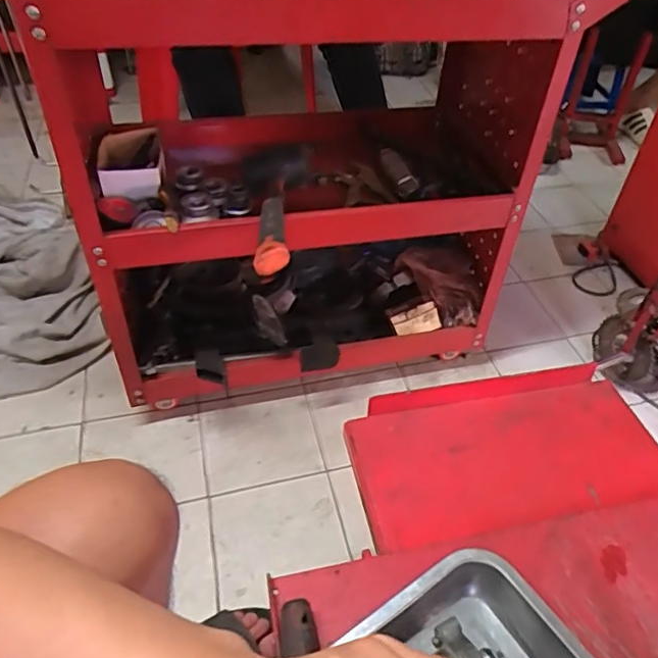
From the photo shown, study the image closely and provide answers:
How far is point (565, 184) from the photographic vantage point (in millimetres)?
1681

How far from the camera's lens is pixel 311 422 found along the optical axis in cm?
104.7

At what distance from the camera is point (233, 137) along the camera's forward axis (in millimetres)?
1057

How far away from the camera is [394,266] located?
1.111 m

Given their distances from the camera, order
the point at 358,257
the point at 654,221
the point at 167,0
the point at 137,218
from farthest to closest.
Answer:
the point at 654,221, the point at 358,257, the point at 137,218, the point at 167,0

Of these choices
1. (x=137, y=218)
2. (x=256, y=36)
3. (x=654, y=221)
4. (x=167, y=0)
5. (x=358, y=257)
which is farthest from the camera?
(x=654, y=221)

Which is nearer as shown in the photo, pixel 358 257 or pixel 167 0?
pixel 167 0

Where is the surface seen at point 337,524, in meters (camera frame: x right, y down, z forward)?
(0.014, 0.310, 0.917)

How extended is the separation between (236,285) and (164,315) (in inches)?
5.85

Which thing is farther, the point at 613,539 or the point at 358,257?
the point at 358,257

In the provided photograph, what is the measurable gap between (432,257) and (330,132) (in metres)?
0.313

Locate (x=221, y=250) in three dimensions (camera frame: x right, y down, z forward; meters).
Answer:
(-0.148, -0.110, 0.799)

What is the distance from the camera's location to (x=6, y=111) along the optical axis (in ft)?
5.576

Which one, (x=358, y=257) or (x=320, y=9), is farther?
(x=358, y=257)

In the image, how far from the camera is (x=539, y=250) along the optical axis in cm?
145.0

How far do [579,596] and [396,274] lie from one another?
26.88 inches

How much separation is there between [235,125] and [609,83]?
182.6 centimetres

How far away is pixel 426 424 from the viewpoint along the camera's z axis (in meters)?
0.668

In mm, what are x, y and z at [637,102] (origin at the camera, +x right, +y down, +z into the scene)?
(1083, -796, 1903)

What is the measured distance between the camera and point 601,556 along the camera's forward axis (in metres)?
0.555

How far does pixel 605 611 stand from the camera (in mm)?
514

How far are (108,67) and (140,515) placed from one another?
6.437ft

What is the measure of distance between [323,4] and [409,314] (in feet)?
1.905
